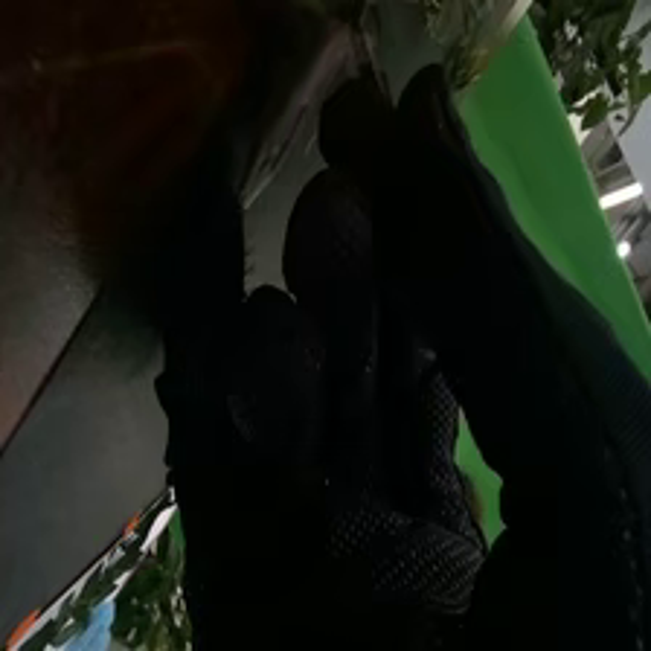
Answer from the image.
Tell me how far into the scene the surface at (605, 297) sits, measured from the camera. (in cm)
It's 119.2 cm away.
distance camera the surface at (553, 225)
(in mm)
It's roughly 1198 mm from the lens.
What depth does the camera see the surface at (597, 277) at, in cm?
I'd say 119.6 cm.
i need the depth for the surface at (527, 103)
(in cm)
The surface at (527, 103) sits about 119.6 cm away.
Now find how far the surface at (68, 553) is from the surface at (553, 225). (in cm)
They're about 143.5 cm apart.
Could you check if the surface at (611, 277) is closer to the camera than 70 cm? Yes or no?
No
